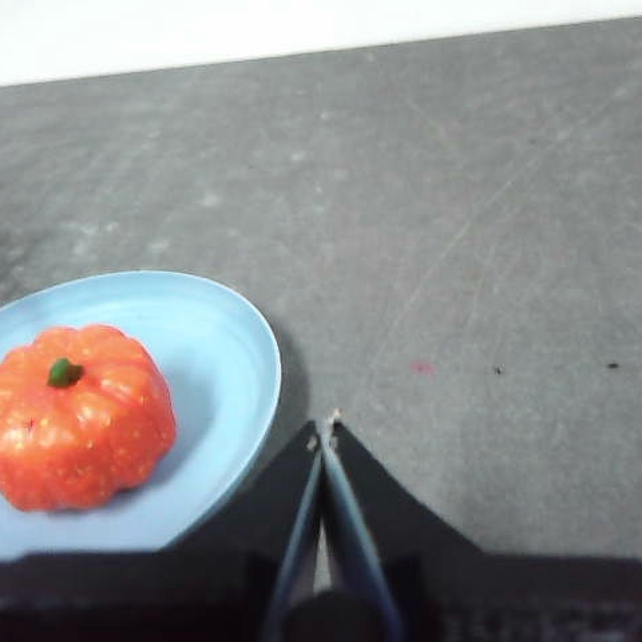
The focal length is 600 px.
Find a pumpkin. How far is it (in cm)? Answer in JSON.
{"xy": [74, 424], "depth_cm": 22.8}
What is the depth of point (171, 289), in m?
0.349
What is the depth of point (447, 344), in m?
0.312
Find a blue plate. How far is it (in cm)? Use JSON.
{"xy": [210, 341], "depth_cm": 33.0}
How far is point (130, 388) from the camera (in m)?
0.242
